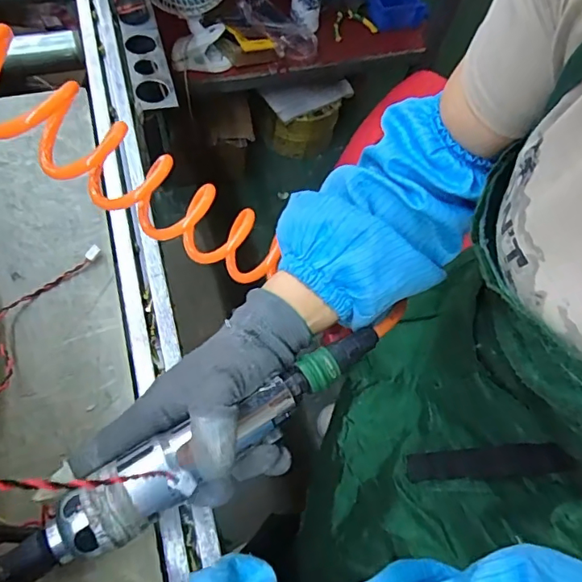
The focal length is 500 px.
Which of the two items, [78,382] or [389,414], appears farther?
[389,414]

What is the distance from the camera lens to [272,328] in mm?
331

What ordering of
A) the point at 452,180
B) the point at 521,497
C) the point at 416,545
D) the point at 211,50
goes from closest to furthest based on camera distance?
the point at 452,180
the point at 521,497
the point at 416,545
the point at 211,50

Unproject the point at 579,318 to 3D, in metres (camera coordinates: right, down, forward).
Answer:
(0.133, 0.011, 0.235)

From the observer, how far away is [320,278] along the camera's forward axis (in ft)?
1.123

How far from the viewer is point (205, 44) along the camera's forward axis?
101.9cm

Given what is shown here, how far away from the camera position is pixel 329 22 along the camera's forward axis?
117.2 centimetres

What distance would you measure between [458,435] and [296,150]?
41.79 inches

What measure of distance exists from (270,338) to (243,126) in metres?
0.988

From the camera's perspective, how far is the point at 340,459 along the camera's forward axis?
0.599 m

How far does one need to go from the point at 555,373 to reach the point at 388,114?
8.35 inches

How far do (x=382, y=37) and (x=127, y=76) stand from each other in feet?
2.744

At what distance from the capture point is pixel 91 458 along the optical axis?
0.298 metres

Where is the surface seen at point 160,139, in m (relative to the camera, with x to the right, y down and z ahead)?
(-0.340, -0.398, 1.245)

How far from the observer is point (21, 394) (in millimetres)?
407

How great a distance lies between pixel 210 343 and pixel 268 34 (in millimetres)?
932

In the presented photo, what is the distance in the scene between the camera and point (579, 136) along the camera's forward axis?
0.226 m

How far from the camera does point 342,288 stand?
1.132 feet

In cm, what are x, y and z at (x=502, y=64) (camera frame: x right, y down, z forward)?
(11.8, -12.8, 27.1)

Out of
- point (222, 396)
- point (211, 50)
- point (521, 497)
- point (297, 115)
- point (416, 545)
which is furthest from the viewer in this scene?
point (297, 115)

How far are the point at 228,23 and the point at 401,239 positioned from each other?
0.923 metres

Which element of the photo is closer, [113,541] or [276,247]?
[113,541]
